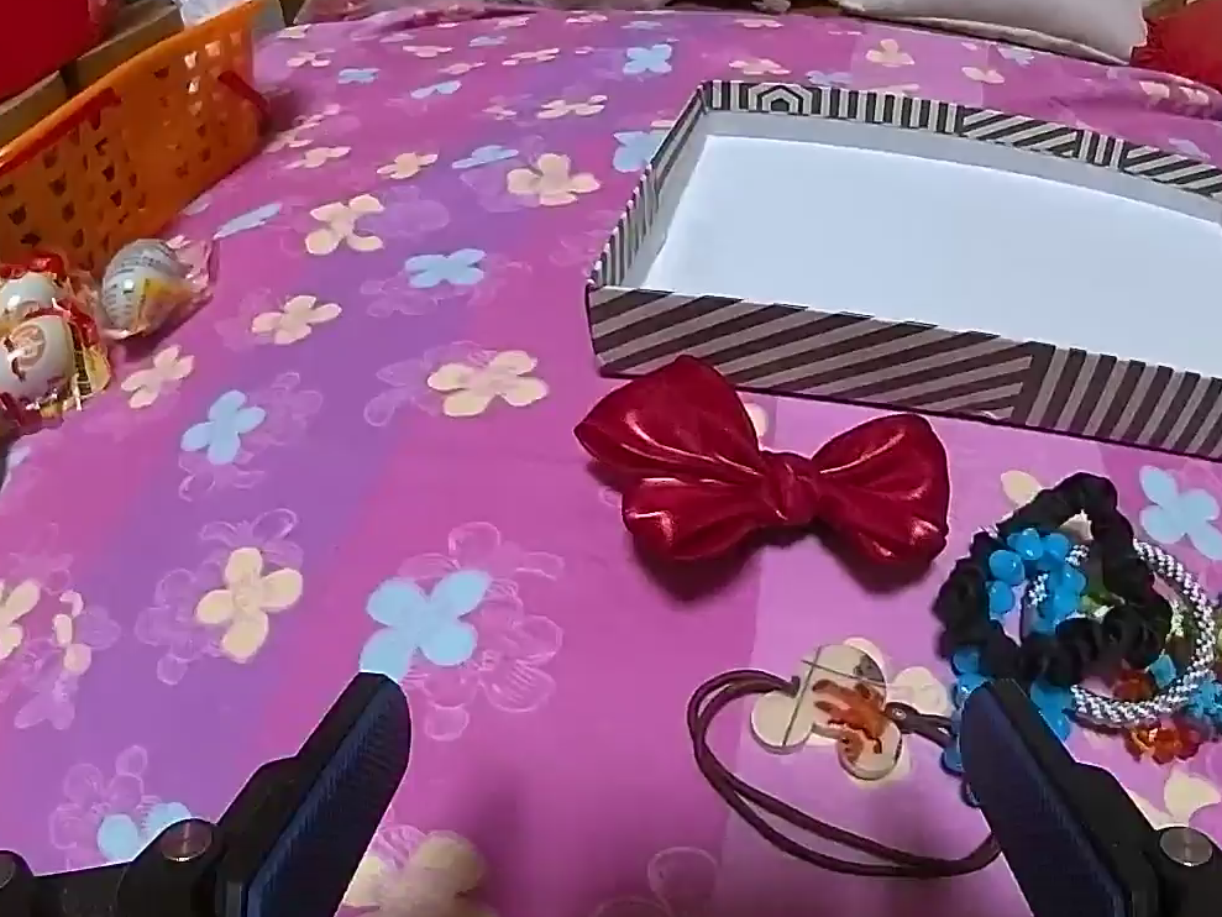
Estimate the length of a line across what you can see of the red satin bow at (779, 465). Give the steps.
True size ≈ 10.6 cm
Edge pixels: (591, 462), (946, 468)
Size in the image = √((946 - 591)² + (468 - 462)²) = 355 px
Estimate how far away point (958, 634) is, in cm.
17.8
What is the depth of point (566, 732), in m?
0.179
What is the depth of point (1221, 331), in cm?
28.6
